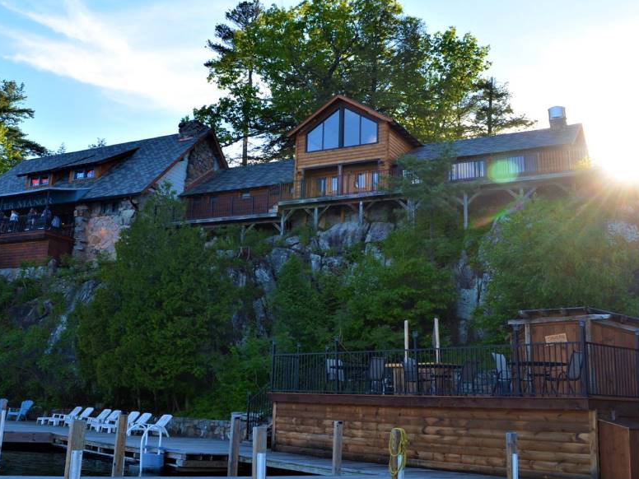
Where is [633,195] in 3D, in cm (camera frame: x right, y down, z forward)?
(1178, -166, 2715)

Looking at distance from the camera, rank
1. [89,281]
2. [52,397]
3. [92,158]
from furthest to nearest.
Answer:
[92,158] → [89,281] → [52,397]

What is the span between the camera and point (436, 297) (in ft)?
79.6

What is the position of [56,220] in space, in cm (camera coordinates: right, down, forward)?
(-1457, -108, 3679)

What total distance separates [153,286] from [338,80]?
24347 mm

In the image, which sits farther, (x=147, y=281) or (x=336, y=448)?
(x=147, y=281)

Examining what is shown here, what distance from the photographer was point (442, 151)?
29690 millimetres

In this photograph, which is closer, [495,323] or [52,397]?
[495,323]

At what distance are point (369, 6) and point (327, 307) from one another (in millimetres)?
24981

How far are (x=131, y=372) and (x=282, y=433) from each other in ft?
25.1

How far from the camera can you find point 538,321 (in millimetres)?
15203

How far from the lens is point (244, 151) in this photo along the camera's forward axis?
4717 centimetres

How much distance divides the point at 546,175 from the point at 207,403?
16.3m

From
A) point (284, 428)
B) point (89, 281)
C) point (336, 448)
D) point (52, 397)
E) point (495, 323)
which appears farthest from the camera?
point (89, 281)

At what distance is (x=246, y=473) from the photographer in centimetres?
1540

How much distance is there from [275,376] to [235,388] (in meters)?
5.15

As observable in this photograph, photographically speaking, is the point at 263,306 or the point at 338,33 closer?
the point at 263,306

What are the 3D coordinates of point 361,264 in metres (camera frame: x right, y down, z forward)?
(1.57, 0.96, 26.51)

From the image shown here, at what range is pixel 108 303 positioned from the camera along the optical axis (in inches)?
937

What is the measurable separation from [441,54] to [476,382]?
3338cm

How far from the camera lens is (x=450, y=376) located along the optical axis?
1416cm

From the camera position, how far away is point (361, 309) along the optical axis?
24.3 m

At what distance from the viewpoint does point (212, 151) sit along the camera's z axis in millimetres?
43395
